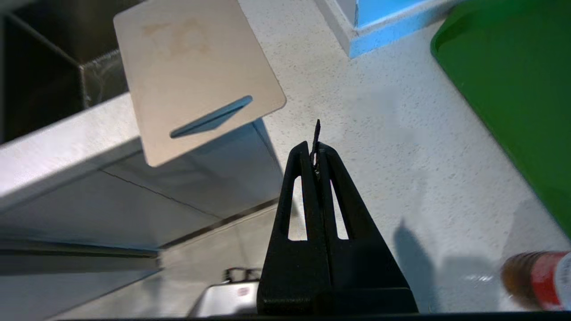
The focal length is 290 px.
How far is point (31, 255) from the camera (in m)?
0.74
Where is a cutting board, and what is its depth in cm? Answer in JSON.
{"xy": [205, 87], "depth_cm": 49.8}
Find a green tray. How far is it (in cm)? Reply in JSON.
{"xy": [500, 46], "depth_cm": 44.0}
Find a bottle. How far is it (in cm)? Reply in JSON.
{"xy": [536, 271], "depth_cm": 27.8}
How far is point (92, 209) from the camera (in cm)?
67.0
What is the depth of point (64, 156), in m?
0.49
